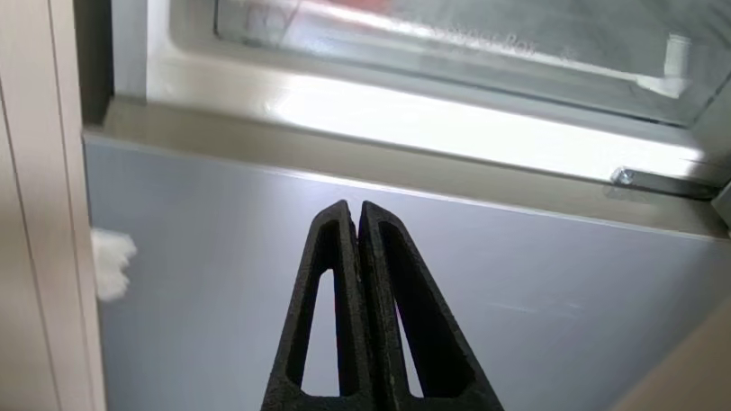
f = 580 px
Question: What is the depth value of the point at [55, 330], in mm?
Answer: 688

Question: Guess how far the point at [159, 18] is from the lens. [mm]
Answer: 450

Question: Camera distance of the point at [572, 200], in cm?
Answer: 53

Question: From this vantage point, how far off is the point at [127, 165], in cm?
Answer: 45

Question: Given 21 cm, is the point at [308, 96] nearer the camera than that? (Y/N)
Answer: N

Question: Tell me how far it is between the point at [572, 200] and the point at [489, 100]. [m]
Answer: 0.11

